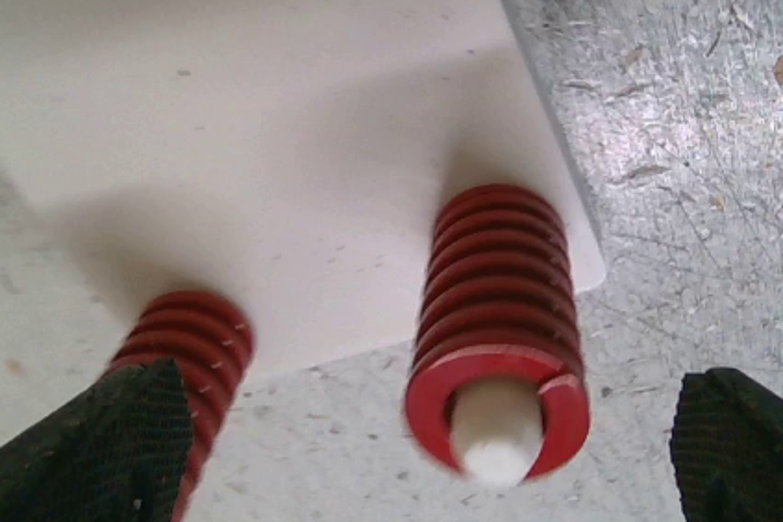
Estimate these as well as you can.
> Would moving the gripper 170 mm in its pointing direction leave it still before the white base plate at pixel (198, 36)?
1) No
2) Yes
1
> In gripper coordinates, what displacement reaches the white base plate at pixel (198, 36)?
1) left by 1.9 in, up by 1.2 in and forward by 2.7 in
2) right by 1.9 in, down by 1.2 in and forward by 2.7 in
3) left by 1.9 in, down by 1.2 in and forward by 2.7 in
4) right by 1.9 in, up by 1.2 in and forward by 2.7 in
1
